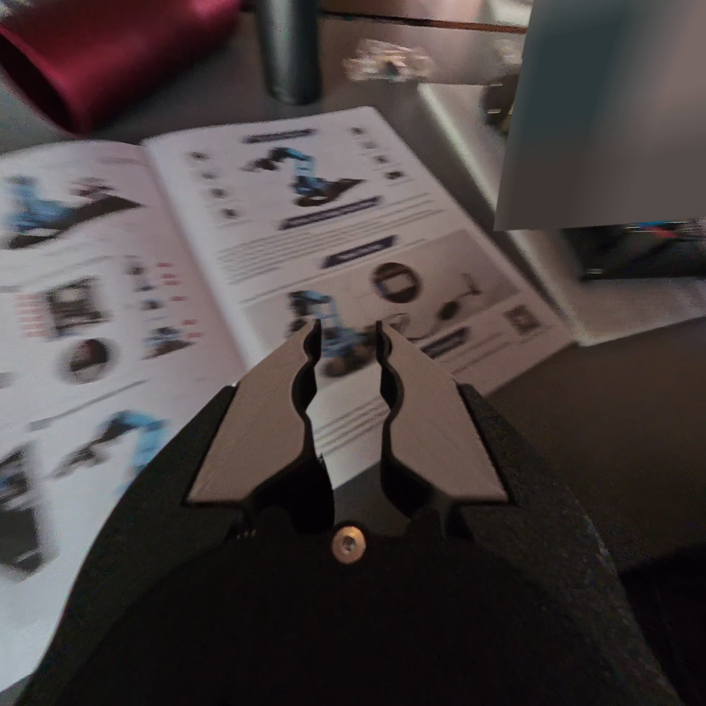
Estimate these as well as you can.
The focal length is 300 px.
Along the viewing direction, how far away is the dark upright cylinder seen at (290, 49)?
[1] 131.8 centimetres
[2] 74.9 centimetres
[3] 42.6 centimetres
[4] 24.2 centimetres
4
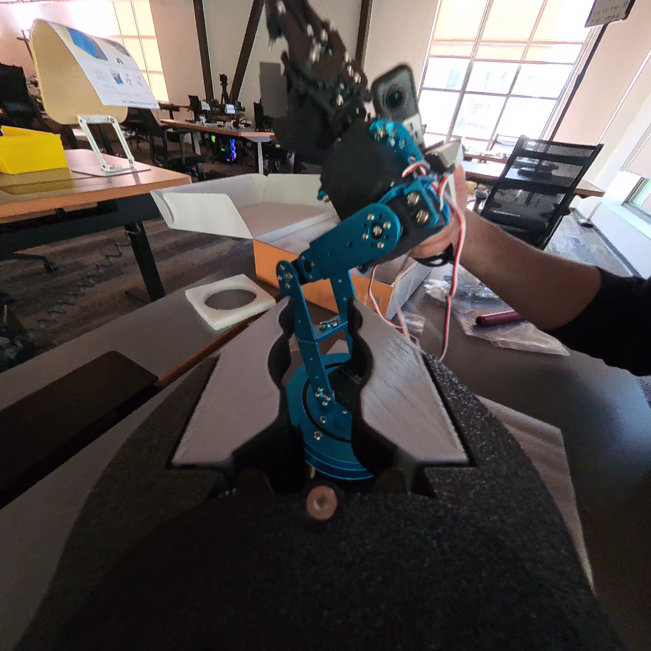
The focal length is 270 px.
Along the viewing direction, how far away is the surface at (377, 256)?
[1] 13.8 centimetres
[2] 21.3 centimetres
1
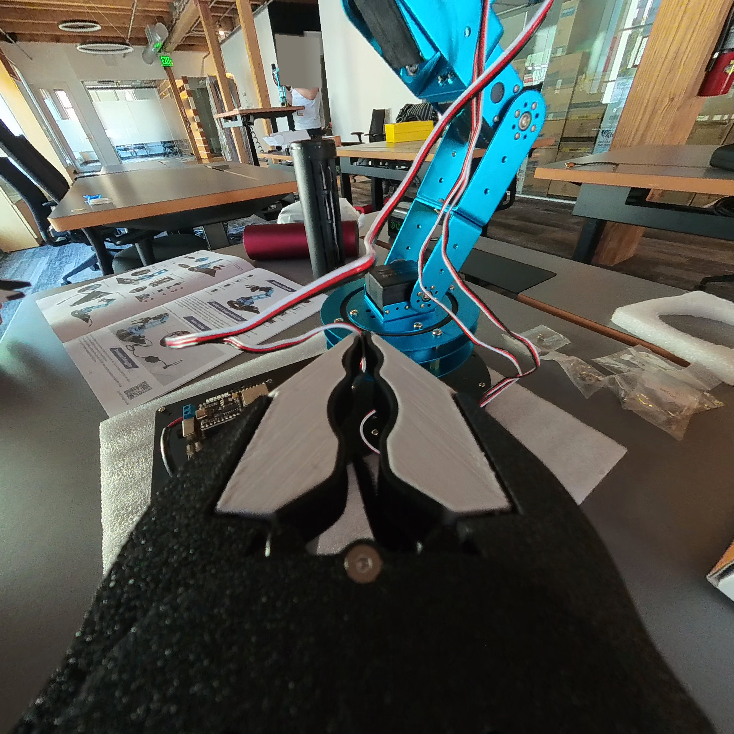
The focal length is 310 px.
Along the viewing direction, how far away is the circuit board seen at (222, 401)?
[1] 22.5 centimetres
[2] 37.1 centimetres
1
